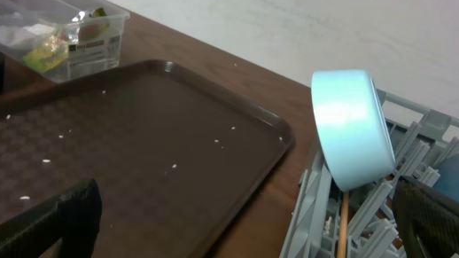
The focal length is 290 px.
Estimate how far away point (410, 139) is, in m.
0.390
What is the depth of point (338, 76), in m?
0.259
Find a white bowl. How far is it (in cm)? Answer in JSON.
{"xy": [347, 108], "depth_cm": 23.4}
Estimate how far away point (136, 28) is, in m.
0.679
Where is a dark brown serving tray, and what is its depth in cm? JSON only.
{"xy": [138, 128], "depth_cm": 37.5}
